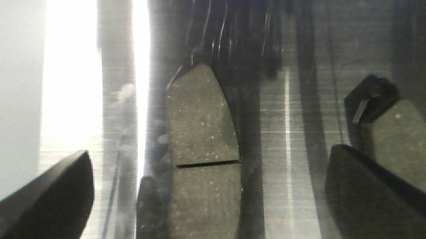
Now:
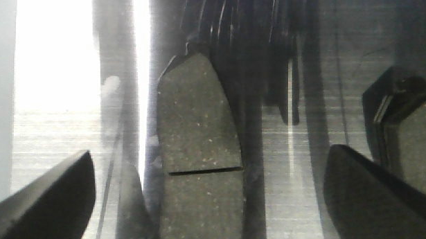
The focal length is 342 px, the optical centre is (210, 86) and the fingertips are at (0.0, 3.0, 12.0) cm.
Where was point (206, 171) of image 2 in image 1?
[209, 164]
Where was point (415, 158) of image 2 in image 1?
[387, 152]
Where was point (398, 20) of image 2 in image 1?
[372, 36]
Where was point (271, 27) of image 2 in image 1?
[264, 41]
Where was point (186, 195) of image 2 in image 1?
[192, 185]
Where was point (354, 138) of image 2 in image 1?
[336, 137]
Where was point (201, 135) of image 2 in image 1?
[204, 133]
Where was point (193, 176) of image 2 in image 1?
[198, 168]
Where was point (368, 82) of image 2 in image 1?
[348, 88]
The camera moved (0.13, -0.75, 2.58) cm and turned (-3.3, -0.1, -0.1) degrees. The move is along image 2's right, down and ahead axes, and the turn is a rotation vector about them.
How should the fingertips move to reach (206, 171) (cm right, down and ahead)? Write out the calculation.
Same point in image 1: (209, 164)
Lens distortion: small
Without the rotation = (209, 164) rotated by (3.3, 0.1, 0.1) degrees = (209, 144)
Parallax in y = 144 − 171 = -27 px
Pixels from centre = 144 − 86 = 58 px
Depth = (focal length × move down − pixels from centre × move ahead) / parallax = (342 × (-0.75) − 58 × 2.58) / (-27) = (-256.5 − 149.64) / (-27) = -406.14 / (-27) = 15.0 cm
Right of the camera = (x − centre x) × depth / focal length = (206 − 210) × 15.0 / 342 = -0.2 cm
Down from the camera = (y − centre y) × depth / focal length = (171 − 86) × 15.0 / 342 = 3.7 cm
From the fingertips = (right, down, depth) − fingertips = (-0.2, 3.7, 15.0) − (0.0, 3.0, 12.0) = (-0.2, 0.7, 3.0) cm
Between the fingers? no
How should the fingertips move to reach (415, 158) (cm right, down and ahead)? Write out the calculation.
Same point in image 1: (387, 152)
Lens distortion: small
Without the rotation = (387, 152) rotated by (3.3, 0.1, 0.1) degrees = (386, 132)
Parallax in x = 386 − 415 = -29 px
Pixels from centre = 386 − 210 = 176 px
Depth = (focal length × move right − pixels from centre × move ahead) / parallax = (342 × 0.13 − 176 × 2.58) / (-29) = (44.46 − 454.08) / (-29) = -409.62 / (-29) = 14.1 cm
Right of the camera = (x − centre x) × depth / focal length = (415 − 210) × 14.1 / 342 = 8.5 cm
Down from the camera = (y − centre y) × depth / focal length = (158 − 86) × 14.1 / 342 = 3.0 cm
From the fingertips = (right, down, depth) − fingertips = (8.5, 3.0, 14.1) − (0.0, 3.0, 12.0) = (8.5, 0.0, 2.1) cm
Between the fingers? no
